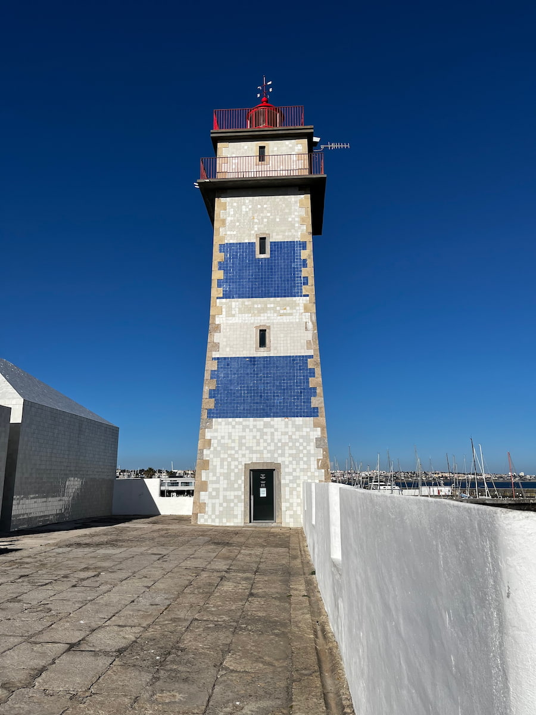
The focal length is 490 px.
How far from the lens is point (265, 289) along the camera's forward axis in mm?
14609

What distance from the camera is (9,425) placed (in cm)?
1229

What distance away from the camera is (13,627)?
4.45 meters

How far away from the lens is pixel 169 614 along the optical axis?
195 inches

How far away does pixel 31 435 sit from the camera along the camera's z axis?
1299 cm

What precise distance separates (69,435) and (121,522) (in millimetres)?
3105

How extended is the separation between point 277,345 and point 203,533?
5.43 meters

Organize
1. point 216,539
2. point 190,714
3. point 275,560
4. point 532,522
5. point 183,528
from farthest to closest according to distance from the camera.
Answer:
point 183,528 > point 216,539 > point 275,560 > point 190,714 > point 532,522

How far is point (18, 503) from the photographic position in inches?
489

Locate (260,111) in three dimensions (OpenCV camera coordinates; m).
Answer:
(-0.26, -8.55, 17.16)

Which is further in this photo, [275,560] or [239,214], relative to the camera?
[239,214]

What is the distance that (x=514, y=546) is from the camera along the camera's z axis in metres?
0.99

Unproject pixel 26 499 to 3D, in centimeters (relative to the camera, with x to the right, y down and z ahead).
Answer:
(-625, 366, 1277)

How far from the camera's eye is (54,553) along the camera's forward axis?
8.72 metres

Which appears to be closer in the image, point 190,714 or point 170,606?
point 190,714

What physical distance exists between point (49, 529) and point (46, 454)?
207 cm

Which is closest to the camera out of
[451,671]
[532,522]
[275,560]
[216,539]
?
[532,522]

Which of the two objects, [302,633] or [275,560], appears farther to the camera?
[275,560]

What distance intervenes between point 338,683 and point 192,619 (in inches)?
74.3

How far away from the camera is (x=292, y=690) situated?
3.31 m

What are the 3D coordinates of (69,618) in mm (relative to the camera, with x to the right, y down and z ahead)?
(-1907, 2515, 4746)

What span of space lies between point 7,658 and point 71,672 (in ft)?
2.06

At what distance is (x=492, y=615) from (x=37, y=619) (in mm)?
4913
